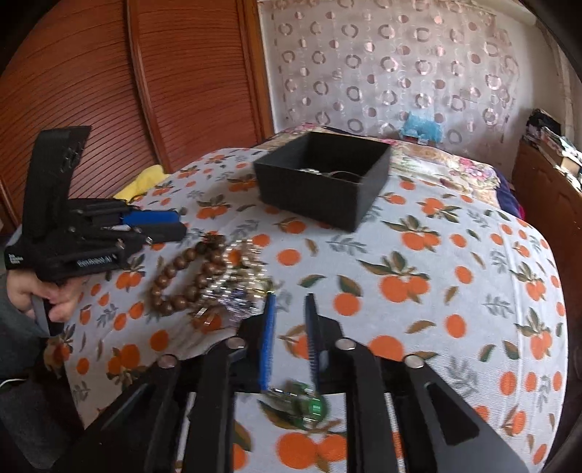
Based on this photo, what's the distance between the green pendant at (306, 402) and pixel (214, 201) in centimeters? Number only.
27.0
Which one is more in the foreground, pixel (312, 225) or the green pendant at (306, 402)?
green pendant at (306, 402)
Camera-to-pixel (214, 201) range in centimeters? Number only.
29.9
